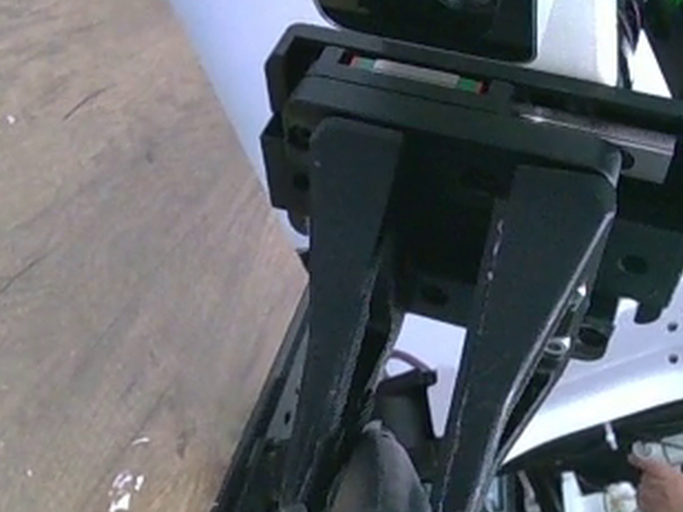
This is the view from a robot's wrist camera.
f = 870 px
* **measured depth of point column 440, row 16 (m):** 0.162
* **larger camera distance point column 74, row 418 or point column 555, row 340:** point column 74, row 418
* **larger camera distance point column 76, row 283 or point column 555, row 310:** point column 76, row 283
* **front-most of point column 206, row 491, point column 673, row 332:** point column 673, row 332
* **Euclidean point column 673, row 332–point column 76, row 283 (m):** 0.339
